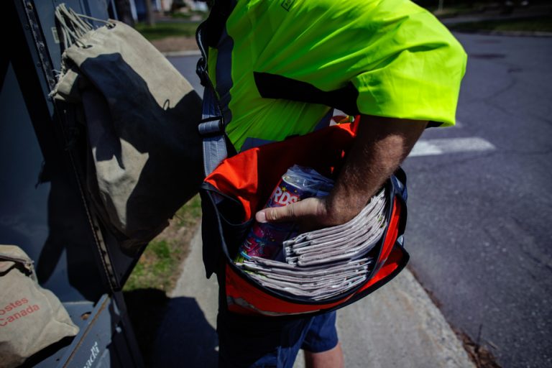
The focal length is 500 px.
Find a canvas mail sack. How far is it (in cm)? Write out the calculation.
Position in the image: (129, 125)
Edge pixels: (96, 19), (161, 228)
Size in the image = √((161 - 96)² + (228 - 19)²) = 219 px
Physical size ≈ 57.2 cm
Distance = focal length × physical size / size in the image = 500 × 57.2 / 219 = 130.6 cm
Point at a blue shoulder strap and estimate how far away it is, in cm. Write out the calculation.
Position in the image: (210, 114)
Edge pixels: (200, 25), (214, 169)
Size in the image = √((214 - 200)² + (169 - 25)²) = 145 px
Physical size ≈ 33.5 cm
Distance = focal length × physical size / size in the image = 500 × 33.5 / 145 = 115.5 cm
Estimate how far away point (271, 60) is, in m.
1.09
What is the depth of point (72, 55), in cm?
125.1
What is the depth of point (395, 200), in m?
1.12
